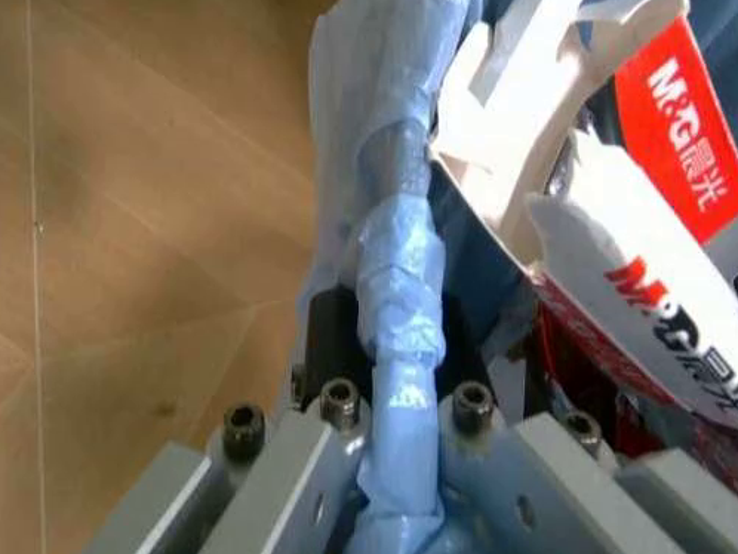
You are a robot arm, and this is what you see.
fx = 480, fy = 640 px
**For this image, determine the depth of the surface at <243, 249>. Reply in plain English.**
The depth of the surface at <243, 249> is 0.502 m.

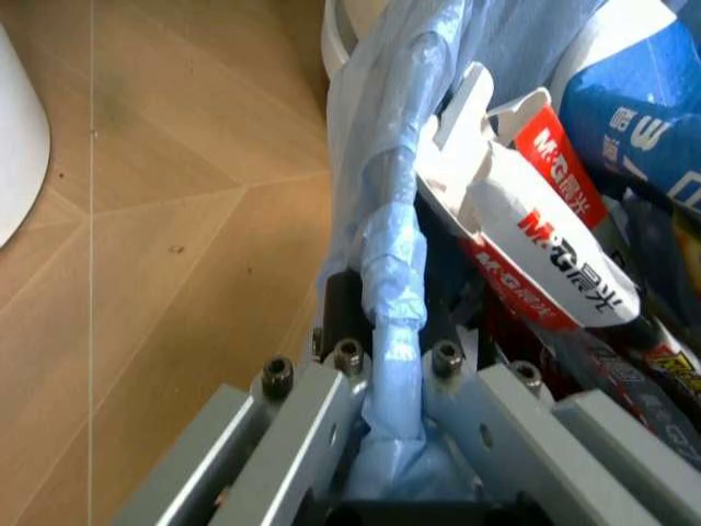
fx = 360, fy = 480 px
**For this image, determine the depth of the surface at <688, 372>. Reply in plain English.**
The depth of the surface at <688, 372> is 0.092 m.

